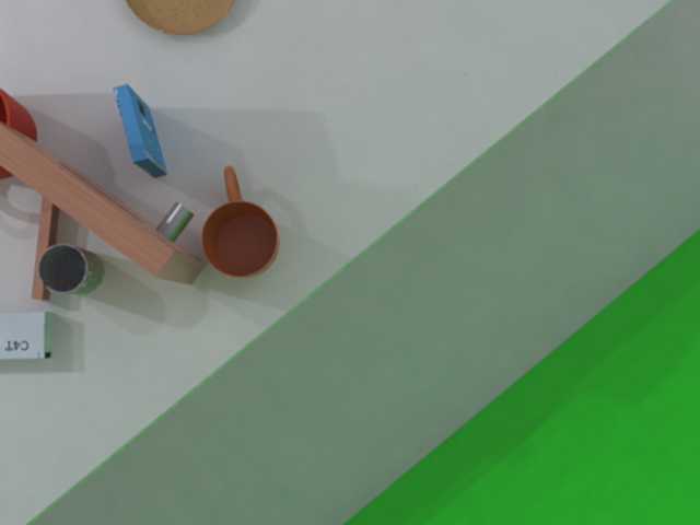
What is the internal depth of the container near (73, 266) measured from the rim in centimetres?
7 cm
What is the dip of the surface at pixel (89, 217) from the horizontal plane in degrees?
0 degrees
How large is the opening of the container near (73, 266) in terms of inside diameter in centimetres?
5 cm
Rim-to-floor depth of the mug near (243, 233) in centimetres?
7 cm
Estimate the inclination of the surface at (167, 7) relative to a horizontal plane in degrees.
0 degrees
